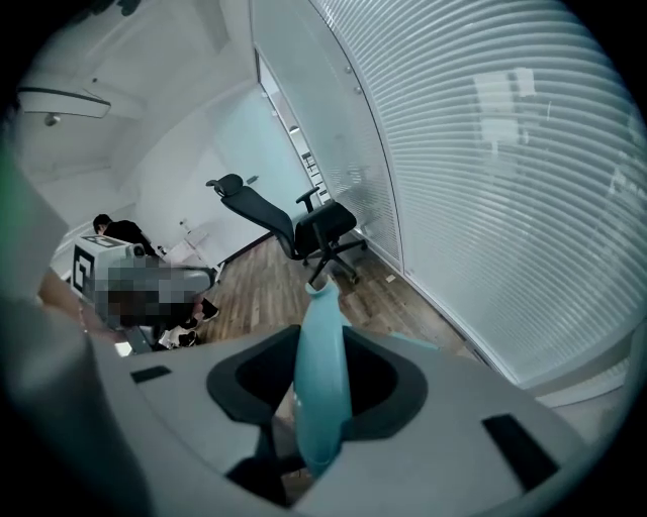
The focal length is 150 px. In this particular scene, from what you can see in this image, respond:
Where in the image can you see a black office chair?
(302, 226)

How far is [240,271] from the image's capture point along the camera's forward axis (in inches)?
86.30

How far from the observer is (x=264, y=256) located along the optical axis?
2.223 meters

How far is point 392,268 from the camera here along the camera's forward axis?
3.647 ft

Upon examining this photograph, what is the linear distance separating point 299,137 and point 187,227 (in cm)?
242.4

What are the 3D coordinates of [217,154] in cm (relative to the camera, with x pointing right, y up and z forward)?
(-159.7, 150.8, 177.6)

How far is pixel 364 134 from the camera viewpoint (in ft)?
1.993

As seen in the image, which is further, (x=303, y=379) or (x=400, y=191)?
(x=400, y=191)

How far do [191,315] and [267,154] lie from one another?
253.8 centimetres

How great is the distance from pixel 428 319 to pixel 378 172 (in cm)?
86.0

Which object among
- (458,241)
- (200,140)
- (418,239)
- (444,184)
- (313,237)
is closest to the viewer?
(444,184)

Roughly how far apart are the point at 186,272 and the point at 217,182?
3.188ft

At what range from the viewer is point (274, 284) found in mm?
1599

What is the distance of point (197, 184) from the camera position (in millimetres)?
1869

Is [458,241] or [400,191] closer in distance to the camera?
[458,241]

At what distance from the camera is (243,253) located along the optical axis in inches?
105.24

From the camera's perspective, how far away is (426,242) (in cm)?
65.0

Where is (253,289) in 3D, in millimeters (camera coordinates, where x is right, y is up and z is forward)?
(-833, -413, 1682)
